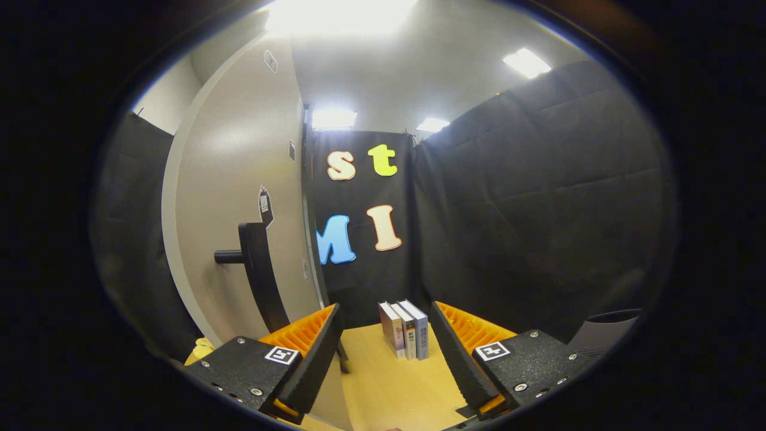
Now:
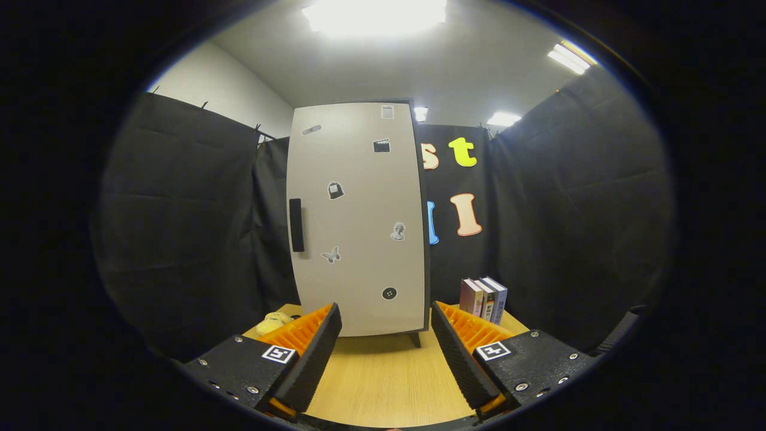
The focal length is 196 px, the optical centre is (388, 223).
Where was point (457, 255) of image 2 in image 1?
[376, 272]
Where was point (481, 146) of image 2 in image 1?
[404, 153]
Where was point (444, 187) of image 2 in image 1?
[359, 199]
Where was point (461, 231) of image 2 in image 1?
[379, 246]
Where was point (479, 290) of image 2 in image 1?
[396, 318]
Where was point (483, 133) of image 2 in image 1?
[408, 139]
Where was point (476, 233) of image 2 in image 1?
[395, 247]
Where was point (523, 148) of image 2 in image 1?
[448, 157]
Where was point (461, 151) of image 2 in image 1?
[380, 159]
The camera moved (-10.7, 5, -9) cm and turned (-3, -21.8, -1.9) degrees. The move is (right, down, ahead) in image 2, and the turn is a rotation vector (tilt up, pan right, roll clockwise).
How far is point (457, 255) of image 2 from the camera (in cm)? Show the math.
In image 1: (376, 272)
Lens distortion: too large to triangulate
Estimated depth ≈ 148.5 cm
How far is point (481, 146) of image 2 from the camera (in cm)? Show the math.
In image 1: (404, 153)
Lens distortion: too large to triangulate
Estimated depth ≈ 175.2 cm
